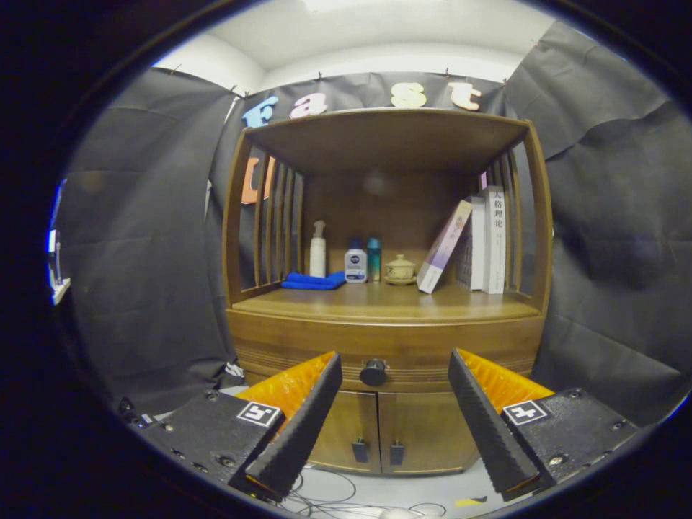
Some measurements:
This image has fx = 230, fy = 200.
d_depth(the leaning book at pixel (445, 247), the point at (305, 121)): 108mm.
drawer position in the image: (390, 353)
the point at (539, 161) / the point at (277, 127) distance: 467mm.
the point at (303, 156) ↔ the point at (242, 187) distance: 201mm.
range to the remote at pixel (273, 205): Not in this picture.
